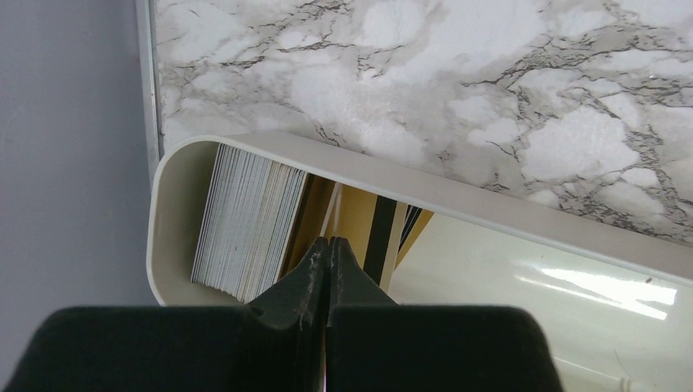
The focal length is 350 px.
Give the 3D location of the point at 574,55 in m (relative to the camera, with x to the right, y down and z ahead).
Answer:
(0.119, -0.077, 0.185)

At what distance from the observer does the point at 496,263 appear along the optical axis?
0.220 m

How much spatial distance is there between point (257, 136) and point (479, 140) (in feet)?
0.413

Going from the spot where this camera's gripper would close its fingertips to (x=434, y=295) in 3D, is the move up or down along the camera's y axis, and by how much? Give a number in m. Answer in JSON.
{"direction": "down", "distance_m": 0.044}

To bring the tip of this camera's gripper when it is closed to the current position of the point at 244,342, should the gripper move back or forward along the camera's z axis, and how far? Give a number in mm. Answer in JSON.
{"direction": "back", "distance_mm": 116}

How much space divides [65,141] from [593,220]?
13.00 inches

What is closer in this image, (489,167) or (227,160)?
(227,160)

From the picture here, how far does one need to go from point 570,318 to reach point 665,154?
108mm

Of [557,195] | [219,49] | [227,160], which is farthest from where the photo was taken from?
[219,49]

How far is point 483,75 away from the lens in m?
0.197

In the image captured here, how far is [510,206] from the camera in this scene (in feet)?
0.587

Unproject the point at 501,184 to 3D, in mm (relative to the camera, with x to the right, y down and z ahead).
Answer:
(90, -9, 209)

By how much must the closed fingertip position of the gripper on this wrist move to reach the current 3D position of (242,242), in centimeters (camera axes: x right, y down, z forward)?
(-5.0, 0.3, 3.7)

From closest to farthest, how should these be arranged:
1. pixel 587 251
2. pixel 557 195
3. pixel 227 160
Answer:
1. pixel 587 251
2. pixel 227 160
3. pixel 557 195

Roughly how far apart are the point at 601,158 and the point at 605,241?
2.49 inches

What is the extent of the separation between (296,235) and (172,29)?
0.162 meters

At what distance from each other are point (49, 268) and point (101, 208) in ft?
0.166

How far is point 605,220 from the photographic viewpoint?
0.660 feet

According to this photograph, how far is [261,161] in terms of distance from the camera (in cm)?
17.5

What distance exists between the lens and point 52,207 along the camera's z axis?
0.738 feet

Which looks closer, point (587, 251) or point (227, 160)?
point (587, 251)

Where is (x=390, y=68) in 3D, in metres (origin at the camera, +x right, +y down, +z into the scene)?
(0.023, -0.077, 0.206)

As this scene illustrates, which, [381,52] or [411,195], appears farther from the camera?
[381,52]

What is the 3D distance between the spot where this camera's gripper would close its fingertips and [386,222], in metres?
0.050

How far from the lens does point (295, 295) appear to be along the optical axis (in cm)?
8.5

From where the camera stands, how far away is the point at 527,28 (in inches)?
7.37

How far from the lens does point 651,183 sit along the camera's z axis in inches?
7.56
